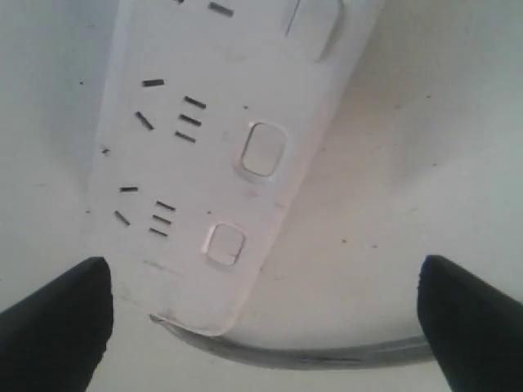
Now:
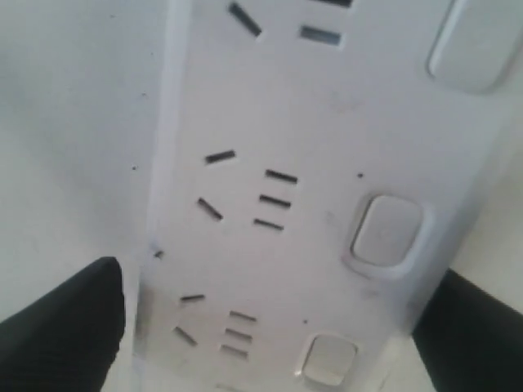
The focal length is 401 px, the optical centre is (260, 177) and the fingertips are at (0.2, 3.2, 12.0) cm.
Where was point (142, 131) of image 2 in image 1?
[88, 55]
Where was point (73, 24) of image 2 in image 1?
out of view
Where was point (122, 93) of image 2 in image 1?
[74, 21]
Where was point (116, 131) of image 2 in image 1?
[66, 51]
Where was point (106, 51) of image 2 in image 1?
out of view
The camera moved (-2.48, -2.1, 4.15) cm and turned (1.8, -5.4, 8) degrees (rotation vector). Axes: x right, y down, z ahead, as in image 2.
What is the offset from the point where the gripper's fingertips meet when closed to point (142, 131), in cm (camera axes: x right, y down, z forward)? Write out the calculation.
Same point in image 1: (88, 55)
Lens distortion: small
Without the rotation = (88, 55) rotated by (-1.8, 5.4, -8) degrees = (119, 94)
Shift in y = 94 - 131 = -37 px
Pixels from centre = 94 - 177 = -83 px
Depth = (focal length * move down - pixels from centre * move ahead) / shift = (401 * (-2.1) - (-83) * 4.15) / (-37) = (-842.1 - (-344.45)) / (-37) = -497.65 / (-37) = 13.4 cm
Right of the camera = (x - centre x) * depth / focal length = (142 - 260) * 13.4 / 401 = -3.9 cm
Down from the camera = (y - centre y) * depth / focal length = (131 - 177) * 13.4 / 401 = -1.5 cm
From the fingertips = (right, down, depth) - fingertips = (-3.9, -1.5, 13.4) - (0.2, 3.2, 12.0) = (-4.1, -4.7, 1.4) cm
Between the fingers? no
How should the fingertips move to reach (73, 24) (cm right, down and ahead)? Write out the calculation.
Same point in image 1: out of view, so can't triangulate
Depth by eye: about 12.2 cm
Right of the camera = (x - centre x) * depth / focal length = (73 - 260) * 12.2 / 401 = -5.7 cm
Down from the camera = (y - centre y) * depth / focal length = (24 - 177) * 12.2 / 401 = -4.7 cm
From the fingertips = (right, down, depth) - fingertips = (-5.7, -4.7, 12.2) - (0.2, 3.2, 12.0) = (-5.9, -7.9, 0.2) cm
Between the fingers? no
